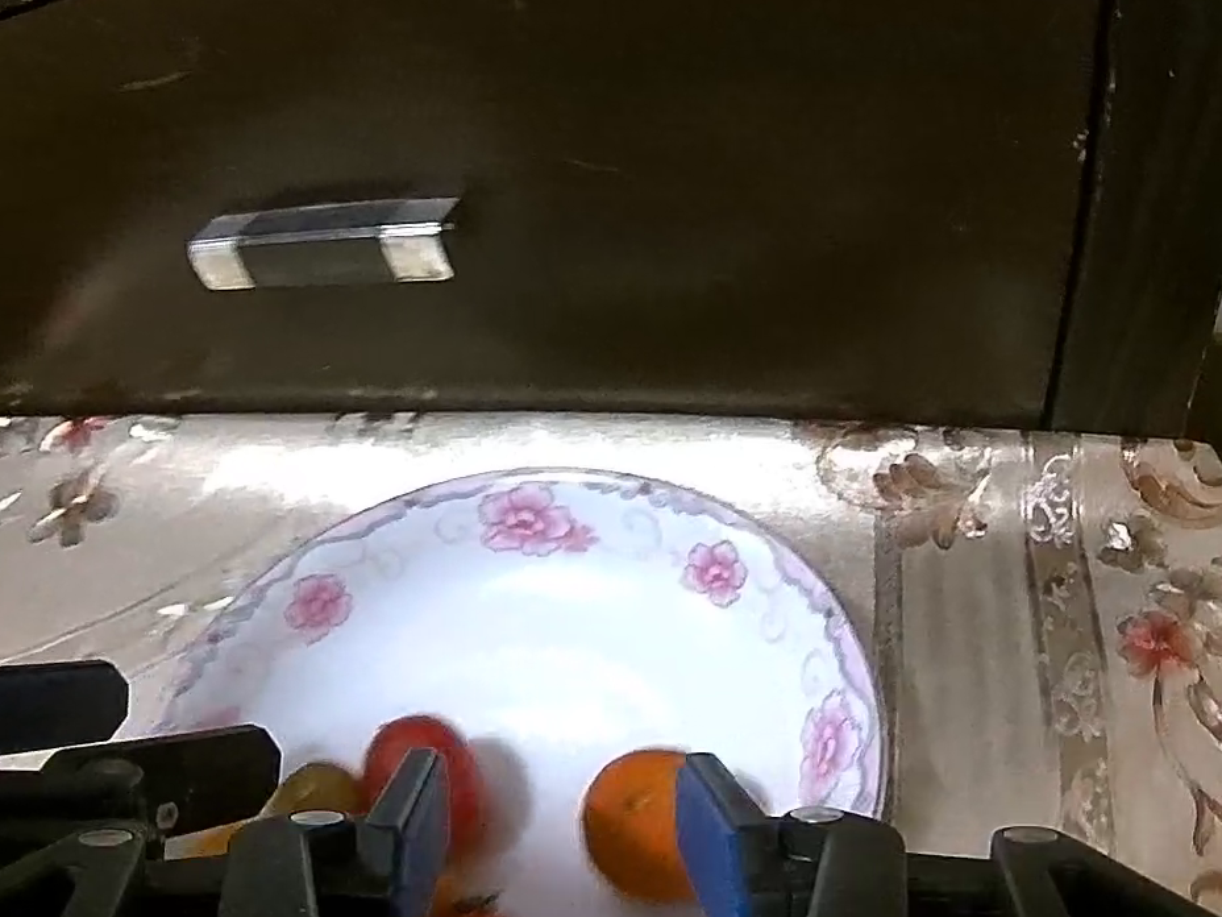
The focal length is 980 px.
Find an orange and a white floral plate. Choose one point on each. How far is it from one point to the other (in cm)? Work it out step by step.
Orange: pixel (628, 813), depth ~ 19.5 cm
White floral plate: pixel (570, 617), depth ~ 26.2 cm
Offset in the image plane ~ 3.7 cm
Depth offset = 26.2 - 19.5 = 6.7 cm
Distance = sqrt(offset in the image plane**2 + depth offset**2) = sqrt(3.7**2 + 6.7**2) = 7.7 cm
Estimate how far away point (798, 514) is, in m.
0.280
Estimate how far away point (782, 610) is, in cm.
23.0
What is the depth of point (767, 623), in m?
0.234
